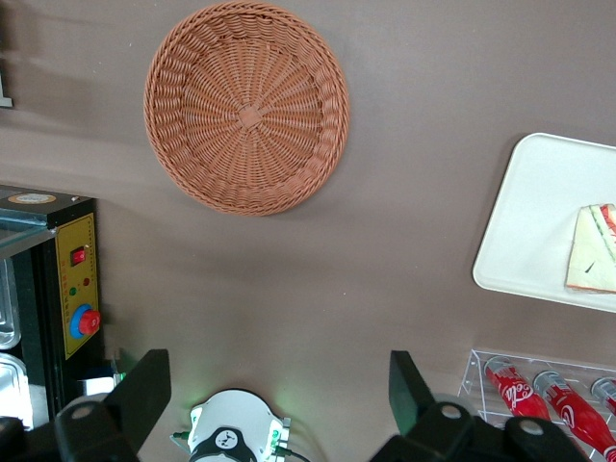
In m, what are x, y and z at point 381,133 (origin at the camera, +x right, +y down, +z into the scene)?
(0.110, -0.160, 0.580)

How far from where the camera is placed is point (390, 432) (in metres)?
0.758

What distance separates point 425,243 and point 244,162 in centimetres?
32.8

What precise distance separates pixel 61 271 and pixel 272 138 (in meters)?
0.380

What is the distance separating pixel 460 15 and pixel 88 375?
843 millimetres

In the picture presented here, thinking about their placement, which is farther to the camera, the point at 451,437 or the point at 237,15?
the point at 237,15

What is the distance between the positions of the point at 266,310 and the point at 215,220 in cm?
18.8

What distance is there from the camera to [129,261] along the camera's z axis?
66.8 centimetres

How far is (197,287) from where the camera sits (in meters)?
0.678

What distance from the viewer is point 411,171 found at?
596 mm

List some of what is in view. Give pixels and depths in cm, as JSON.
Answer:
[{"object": "tray", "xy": [539, 221], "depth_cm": 60.8}]

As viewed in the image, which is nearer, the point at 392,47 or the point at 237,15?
the point at 237,15

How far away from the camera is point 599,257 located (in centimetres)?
56.3

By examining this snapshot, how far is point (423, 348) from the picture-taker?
0.694m

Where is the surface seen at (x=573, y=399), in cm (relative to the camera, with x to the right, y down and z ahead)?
(44.1, 27.5, 62.4)

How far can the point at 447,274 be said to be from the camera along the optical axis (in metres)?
0.646

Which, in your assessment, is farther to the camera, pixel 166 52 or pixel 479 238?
pixel 479 238

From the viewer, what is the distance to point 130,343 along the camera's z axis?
0.721m
